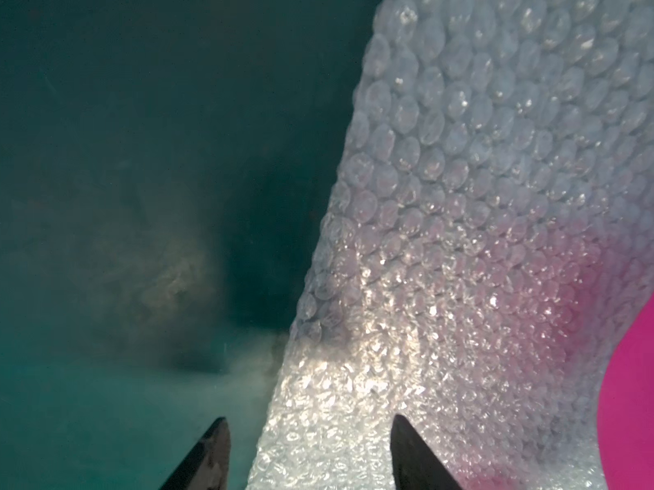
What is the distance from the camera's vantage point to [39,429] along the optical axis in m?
0.100

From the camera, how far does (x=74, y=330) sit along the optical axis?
0.091m

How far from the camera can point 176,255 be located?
9.0cm

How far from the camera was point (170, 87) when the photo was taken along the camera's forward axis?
76mm

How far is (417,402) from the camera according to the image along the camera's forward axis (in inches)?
5.14

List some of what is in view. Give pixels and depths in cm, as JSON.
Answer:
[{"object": "bubble wrap", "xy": [475, 212], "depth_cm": 10.4}]

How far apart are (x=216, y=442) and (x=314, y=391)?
5.0cm

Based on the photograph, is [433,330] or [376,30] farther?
[433,330]

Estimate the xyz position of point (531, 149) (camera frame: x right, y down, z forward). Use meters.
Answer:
(0.071, -0.031, 0.100)

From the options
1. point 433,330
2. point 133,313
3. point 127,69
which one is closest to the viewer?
point 127,69

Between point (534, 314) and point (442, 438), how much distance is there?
7.4 cm

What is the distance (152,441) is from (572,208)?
194 mm

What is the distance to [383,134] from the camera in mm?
90

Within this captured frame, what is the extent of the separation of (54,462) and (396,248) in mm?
164

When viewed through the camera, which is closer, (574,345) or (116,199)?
(116,199)

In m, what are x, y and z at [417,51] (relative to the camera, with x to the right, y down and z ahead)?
(0.027, -0.053, 0.084)

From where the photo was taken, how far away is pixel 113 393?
0.333ft

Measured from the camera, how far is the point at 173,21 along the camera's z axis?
7.2 centimetres
